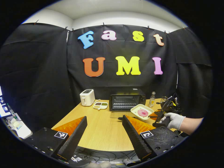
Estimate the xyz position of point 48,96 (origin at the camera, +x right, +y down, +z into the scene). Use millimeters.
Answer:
(-689, 148, 580)

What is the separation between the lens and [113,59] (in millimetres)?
952

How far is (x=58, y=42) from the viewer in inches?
24.75

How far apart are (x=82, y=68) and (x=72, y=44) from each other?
18.42 inches

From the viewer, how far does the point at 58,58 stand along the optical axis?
69.5cm

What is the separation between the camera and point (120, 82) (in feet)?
3.18

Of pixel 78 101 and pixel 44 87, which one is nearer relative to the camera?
pixel 44 87

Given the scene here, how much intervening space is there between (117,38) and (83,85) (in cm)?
90.9

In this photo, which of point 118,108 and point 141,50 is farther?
point 141,50

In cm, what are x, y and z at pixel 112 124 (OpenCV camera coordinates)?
(0.7, 33.2, 47.1)

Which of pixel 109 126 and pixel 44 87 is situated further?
pixel 44 87

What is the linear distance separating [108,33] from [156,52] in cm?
78.0

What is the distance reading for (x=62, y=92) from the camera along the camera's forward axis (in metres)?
0.78

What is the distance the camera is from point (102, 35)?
34.22 inches

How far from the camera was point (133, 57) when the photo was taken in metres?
0.94

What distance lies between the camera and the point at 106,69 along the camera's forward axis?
964mm

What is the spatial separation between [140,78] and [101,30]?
0.99 m

